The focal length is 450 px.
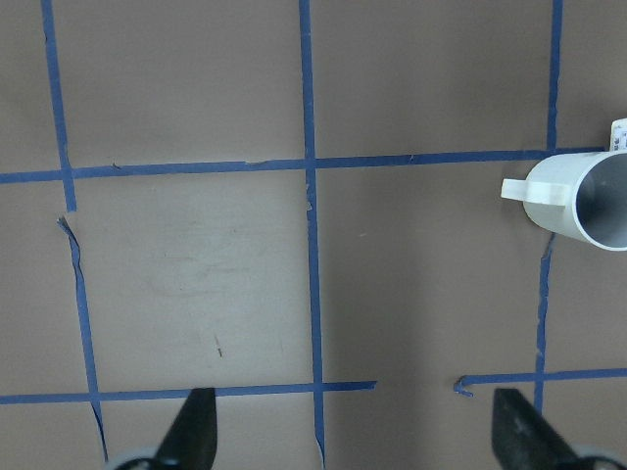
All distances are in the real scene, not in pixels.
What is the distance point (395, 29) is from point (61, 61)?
1.045ft

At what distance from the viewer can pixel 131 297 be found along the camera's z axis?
0.469 meters

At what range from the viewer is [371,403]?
19.40 inches

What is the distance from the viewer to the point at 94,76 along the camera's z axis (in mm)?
432

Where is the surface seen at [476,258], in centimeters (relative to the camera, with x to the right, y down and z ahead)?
(16.4, 2.6, 46.8)

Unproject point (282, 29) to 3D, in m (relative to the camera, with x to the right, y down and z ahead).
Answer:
(-0.033, -0.193, 0.428)

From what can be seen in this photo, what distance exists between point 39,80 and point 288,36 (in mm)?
241

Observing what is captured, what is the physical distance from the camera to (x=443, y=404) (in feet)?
1.622

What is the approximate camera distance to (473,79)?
0.439 m

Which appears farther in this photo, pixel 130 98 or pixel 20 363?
pixel 20 363

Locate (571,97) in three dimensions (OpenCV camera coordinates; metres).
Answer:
(0.249, -0.134, 0.443)

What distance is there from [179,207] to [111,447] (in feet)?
0.919

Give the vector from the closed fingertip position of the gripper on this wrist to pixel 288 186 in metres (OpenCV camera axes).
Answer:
(-0.041, -0.106, 0.292)

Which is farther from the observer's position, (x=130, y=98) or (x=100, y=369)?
(x=100, y=369)

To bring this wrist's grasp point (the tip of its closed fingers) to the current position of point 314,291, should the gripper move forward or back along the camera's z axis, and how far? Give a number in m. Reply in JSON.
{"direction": "forward", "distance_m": 0.311}

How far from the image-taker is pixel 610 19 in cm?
43.1

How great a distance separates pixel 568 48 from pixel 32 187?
1.775 ft

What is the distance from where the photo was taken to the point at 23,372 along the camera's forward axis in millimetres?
480

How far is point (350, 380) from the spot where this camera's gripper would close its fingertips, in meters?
0.343

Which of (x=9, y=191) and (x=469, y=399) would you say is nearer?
(x=9, y=191)

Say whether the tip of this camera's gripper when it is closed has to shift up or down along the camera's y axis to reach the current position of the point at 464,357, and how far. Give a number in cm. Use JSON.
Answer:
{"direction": "down", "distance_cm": 7.4}

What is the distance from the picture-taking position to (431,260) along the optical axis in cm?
46.8

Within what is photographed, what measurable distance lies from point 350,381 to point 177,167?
0.286m

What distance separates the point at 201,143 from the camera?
44.4 centimetres

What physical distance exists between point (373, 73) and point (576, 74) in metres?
0.198
